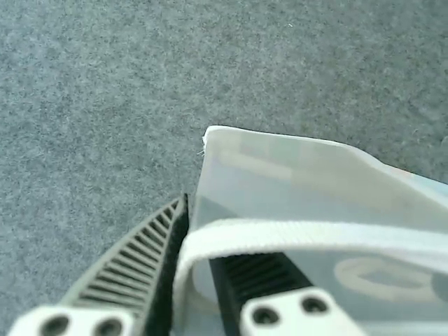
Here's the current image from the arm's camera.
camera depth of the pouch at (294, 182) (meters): 0.278
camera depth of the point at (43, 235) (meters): 0.264
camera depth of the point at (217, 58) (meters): 0.308
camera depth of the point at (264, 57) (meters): 0.312
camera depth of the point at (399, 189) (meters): 0.279
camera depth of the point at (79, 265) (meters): 0.261
